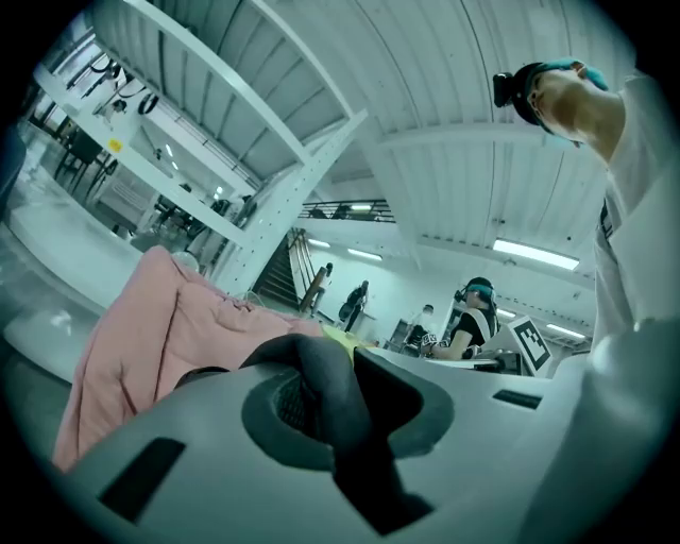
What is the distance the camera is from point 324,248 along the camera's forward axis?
570.1 centimetres

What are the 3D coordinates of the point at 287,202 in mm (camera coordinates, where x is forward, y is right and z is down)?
(596, -220, -268)

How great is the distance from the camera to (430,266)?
3.774 meters

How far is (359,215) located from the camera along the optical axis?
464.6 centimetres

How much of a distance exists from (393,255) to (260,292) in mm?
3484

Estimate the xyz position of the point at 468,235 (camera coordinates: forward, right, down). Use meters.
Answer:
(2.255, 2.094, -0.571)

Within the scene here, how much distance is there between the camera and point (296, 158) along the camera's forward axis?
580 mm

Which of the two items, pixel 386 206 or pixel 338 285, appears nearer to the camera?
pixel 386 206

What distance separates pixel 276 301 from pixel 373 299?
241.3 centimetres

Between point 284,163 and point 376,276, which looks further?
point 376,276

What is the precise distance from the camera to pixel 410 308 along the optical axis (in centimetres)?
360.9

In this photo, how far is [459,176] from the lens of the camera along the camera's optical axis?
1528 mm

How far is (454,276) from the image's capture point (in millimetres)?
3396

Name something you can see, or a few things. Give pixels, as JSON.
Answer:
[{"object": "pink armchair", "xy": [160, 320]}]

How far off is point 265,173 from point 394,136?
4.931 feet

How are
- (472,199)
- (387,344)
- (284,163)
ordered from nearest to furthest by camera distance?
(284,163) → (472,199) → (387,344)

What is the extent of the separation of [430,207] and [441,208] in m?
0.169

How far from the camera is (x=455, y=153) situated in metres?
1.314
